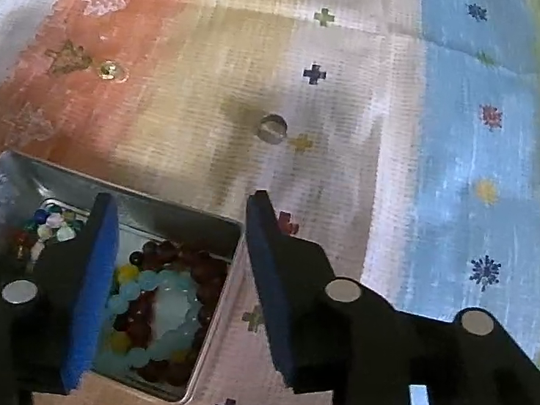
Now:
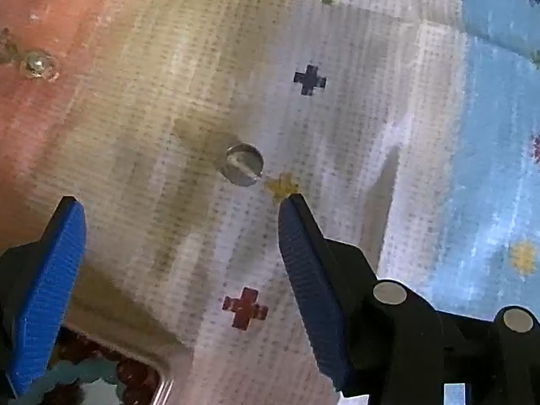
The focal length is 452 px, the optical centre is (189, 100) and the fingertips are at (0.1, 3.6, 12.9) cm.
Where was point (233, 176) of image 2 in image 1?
[266, 137]
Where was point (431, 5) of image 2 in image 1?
[398, 24]
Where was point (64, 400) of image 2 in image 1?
[145, 308]
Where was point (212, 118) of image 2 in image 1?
[247, 101]
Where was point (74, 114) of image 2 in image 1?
[143, 103]
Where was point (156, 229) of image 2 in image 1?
[212, 176]
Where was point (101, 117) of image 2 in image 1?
[165, 104]
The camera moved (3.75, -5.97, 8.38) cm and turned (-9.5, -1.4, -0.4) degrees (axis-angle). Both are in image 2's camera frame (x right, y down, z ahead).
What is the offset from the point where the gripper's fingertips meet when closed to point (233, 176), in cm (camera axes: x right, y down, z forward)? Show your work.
Match in image 1: (266, 137)
Lens distortion: small
With the camera's turn undone = (266, 137) rotated by (9.5, 1.4, 0.4) degrees = (277, 62)
Parallax in y = 62 - 176 = -114 px
Pixels from centre = 62 - 100 = -38 px
Depth = (focal length * move down - pixels from centre * move ahead) / parallax = (452 * (-5.97) - (-38) * 8.38) / (-114) = (-2698.44 - (-318.44)) / (-114) = -2380 / (-114) = 20.9 cm
Right of the camera = (x - centre x) * depth / focal length = (233 - 189) * 20.9 / 452 = 2.0 cm
Down from the camera = (y - centre y) * depth / focal length = (176 - 100) * 20.9 / 452 = 3.5 cm
From the fingertips = (right, down, depth) - fingertips = (2.0, 3.5, 20.9) - (0.1, 3.6, 12.9) = (1.9, -0.1, 8.0) cm
Would the fingertips close on that exact spot? no
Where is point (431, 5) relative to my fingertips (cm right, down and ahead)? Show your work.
Match in image 1: (398, 24)
Lens distortion: large, but it mostly cancels out here
With the camera's turn undone = (398, 24) rotated by (9.5, 1.4, 0.4) degrees = (422, -56)
Parallax in y = -56 - 5 = -61 px
Pixels from centre = -56 - 100 = -156 px
Depth = (focal length * move down - pixels from centre * move ahead) / parallax = (452 * (-5.97) - (-156) * 8.38) / (-61) = (-2698.44 - (-1307.28)) / (-61) = -1391.16 / (-61) = 22.8 cm
Right of the camera ~ 13.8 cm
Down from the camera ~ -5.4 cm
From the fingertips = (right, down, depth) - fingertips = (13.8, -5.4, 22.8) - (0.1, 3.6, 12.9) = (13.7, -9.0, 9.9) cm
Would the fingertips close on that exact spot? no
